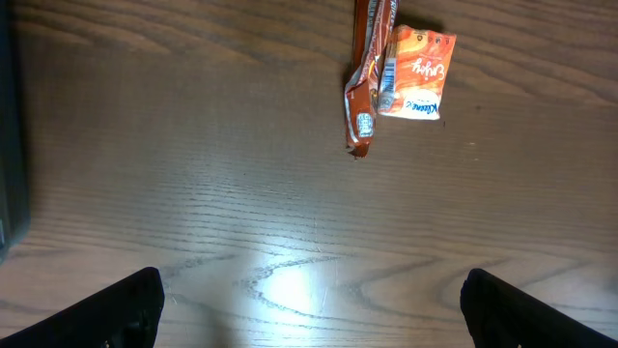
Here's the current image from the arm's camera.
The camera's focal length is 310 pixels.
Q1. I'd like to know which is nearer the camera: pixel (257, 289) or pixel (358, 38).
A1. Pixel (358, 38)

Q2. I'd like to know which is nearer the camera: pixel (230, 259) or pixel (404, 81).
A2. Pixel (404, 81)

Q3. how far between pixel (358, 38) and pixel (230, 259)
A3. About 238 mm

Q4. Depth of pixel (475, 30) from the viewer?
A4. About 291 mm

